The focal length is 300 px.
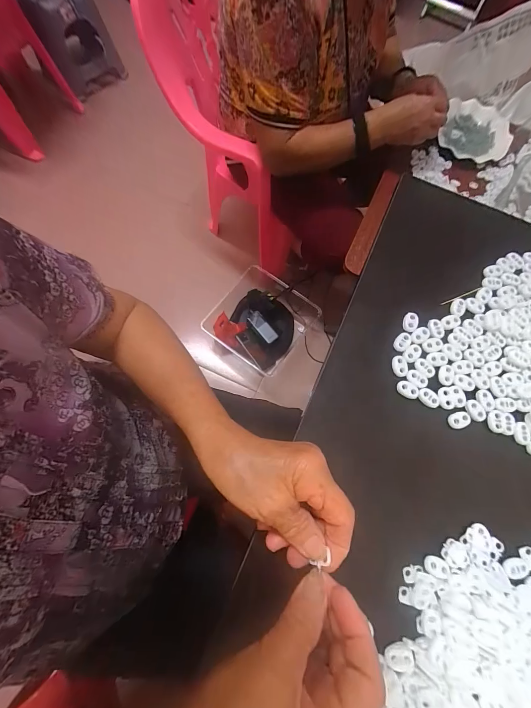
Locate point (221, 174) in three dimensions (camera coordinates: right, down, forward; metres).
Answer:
(-0.139, -0.573, 0.946)

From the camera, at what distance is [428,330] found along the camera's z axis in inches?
12.75

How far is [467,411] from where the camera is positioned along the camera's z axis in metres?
0.302

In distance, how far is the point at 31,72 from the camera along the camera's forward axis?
165.8 centimetres

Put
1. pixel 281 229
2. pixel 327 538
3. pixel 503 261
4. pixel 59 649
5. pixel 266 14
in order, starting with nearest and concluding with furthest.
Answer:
pixel 327 538 → pixel 59 649 → pixel 503 261 → pixel 266 14 → pixel 281 229

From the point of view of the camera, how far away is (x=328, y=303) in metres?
1.024

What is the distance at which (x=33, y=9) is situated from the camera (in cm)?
135.2

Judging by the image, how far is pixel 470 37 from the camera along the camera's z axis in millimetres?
885

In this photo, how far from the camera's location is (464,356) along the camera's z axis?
318mm

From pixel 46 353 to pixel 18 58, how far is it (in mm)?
2455

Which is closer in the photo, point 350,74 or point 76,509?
point 76,509

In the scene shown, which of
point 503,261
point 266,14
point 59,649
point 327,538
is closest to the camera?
point 327,538

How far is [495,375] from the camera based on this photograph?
1.034 ft

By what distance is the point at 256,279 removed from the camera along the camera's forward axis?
1.085 meters

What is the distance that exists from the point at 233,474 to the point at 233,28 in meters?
0.878

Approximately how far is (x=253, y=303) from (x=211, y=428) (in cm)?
89.5

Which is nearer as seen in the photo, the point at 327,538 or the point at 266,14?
the point at 327,538

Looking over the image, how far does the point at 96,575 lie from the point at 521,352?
0.485m

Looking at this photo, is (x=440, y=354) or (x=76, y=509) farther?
(x=440, y=354)

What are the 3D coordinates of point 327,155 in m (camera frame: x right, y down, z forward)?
(0.142, -0.457, 0.681)

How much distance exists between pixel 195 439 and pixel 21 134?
1823 millimetres

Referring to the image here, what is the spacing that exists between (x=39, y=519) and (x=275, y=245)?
103.4 centimetres

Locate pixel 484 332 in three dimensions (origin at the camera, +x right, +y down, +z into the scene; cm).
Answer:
(24.2, -2.3, 32.8)
